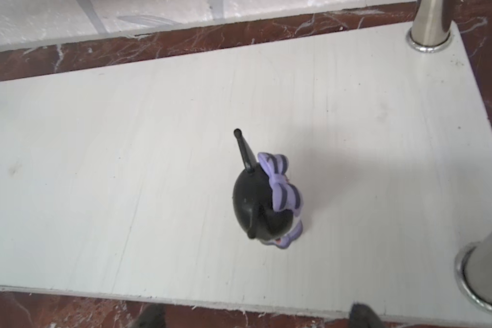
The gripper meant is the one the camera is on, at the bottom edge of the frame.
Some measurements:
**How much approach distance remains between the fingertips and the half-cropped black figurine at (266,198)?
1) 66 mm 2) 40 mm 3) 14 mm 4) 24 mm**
1) 66 mm

